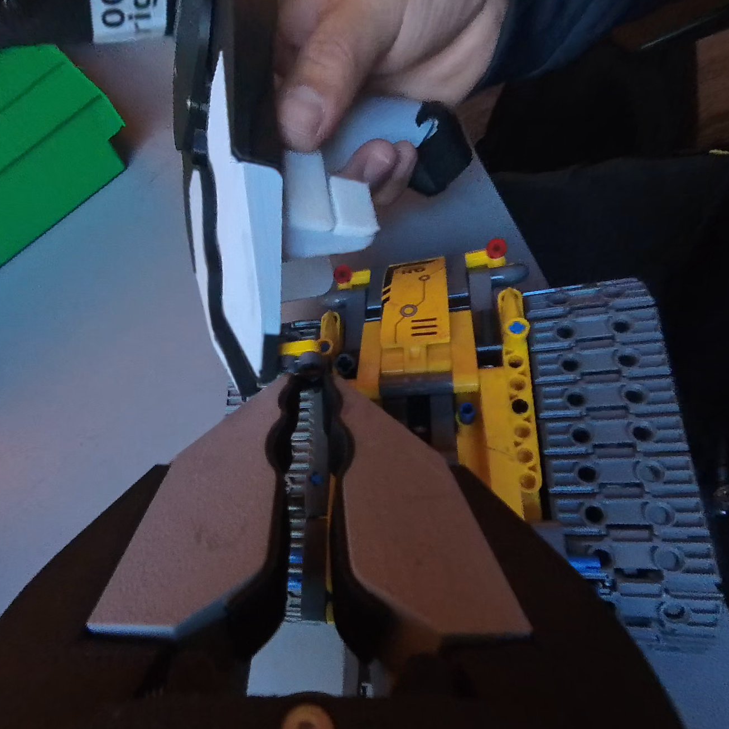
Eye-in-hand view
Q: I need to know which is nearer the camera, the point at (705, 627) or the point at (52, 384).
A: point at (705, 627)
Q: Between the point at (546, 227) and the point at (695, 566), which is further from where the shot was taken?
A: point at (546, 227)
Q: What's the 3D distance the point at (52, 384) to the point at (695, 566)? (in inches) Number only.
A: 12.8
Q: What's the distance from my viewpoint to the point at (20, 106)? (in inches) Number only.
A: 11.4
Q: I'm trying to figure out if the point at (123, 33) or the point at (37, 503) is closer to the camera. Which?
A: point at (123, 33)
